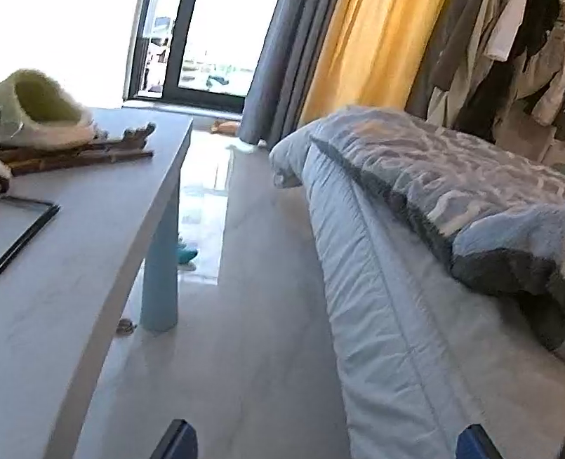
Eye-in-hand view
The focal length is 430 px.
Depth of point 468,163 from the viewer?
90.1 cm.
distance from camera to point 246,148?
198.5 cm.
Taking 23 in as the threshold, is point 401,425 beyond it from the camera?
No.
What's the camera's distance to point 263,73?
177.6 cm.
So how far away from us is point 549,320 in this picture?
40.4 cm.
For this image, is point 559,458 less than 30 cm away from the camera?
Yes.
